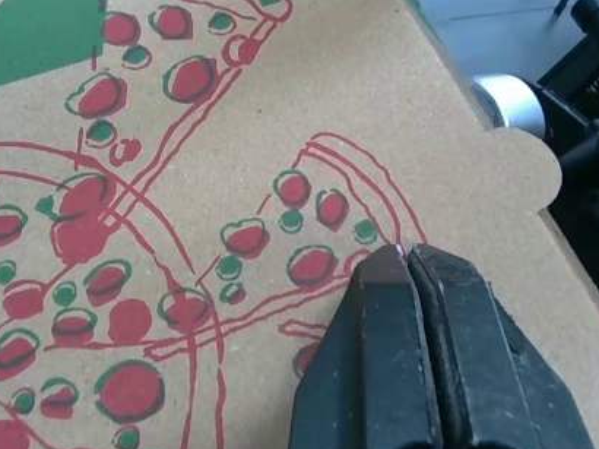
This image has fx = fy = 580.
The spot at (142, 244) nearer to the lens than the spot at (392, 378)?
Nope.
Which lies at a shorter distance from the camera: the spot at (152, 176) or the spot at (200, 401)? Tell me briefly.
The spot at (200, 401), I think.
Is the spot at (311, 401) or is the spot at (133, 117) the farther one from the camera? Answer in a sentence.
The spot at (133, 117) is further away.
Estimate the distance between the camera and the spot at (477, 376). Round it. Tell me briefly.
About 6 cm from the camera.
